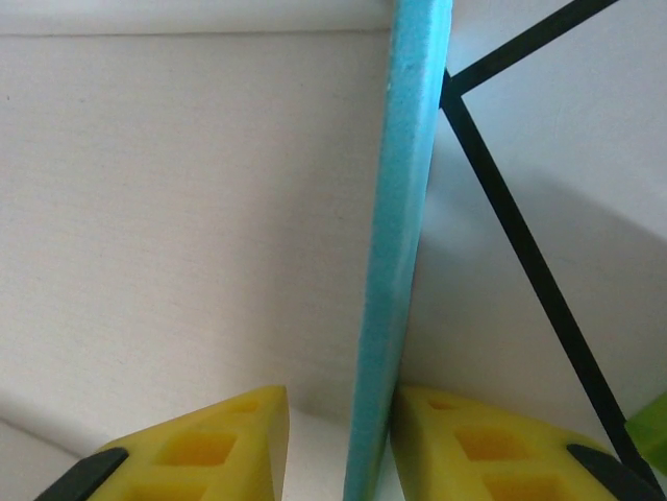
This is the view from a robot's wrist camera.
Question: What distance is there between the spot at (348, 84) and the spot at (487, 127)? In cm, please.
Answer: 2.9 centimetres

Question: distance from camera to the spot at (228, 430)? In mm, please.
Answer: 70 millimetres

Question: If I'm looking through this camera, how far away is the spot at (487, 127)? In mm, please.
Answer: 75 millimetres

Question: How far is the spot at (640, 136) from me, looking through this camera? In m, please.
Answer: 0.067 metres

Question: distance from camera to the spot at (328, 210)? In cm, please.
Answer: 8.9 centimetres

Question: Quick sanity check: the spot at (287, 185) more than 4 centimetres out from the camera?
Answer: yes

